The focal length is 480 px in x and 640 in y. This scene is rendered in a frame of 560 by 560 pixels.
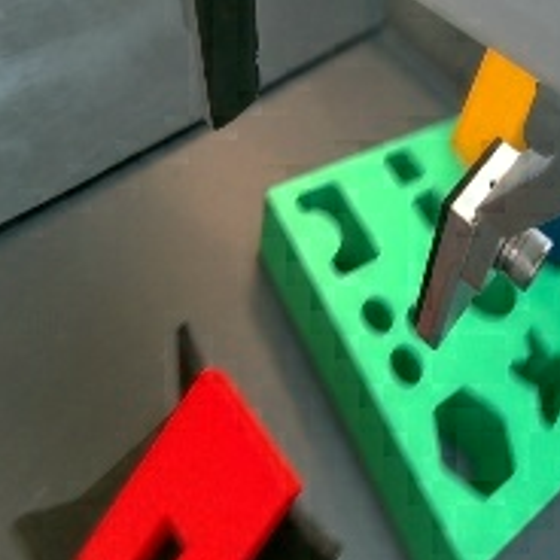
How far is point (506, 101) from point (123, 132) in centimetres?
30.7

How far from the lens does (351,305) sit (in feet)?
1.03

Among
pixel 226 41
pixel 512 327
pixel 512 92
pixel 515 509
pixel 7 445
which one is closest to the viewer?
pixel 226 41

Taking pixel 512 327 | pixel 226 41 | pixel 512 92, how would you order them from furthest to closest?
pixel 512 92, pixel 512 327, pixel 226 41

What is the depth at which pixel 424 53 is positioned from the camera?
1.840 feet

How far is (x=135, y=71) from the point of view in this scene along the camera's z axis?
1.335ft

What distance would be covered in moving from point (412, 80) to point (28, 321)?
1.413ft

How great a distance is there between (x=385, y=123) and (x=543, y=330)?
0.775 feet

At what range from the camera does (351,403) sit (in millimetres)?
312

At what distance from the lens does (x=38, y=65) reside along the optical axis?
366 millimetres

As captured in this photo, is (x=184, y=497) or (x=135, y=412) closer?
(x=184, y=497)

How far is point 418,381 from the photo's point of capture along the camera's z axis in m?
0.30

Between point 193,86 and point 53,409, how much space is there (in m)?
0.24

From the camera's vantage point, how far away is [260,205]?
41.3 cm

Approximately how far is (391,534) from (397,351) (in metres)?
0.09

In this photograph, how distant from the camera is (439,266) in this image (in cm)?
12.8

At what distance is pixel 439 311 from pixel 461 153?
0.31 m

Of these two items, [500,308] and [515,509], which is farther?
[500,308]

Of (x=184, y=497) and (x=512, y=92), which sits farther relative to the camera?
(x=512, y=92)

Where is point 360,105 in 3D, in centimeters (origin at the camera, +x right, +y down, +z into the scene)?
(8.6, -14.0, 50.2)

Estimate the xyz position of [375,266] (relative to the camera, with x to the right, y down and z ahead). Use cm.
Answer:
(6.8, -0.7, 33.3)

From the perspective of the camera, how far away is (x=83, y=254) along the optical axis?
361mm

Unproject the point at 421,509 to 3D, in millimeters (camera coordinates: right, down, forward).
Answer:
(81, 99, 267)
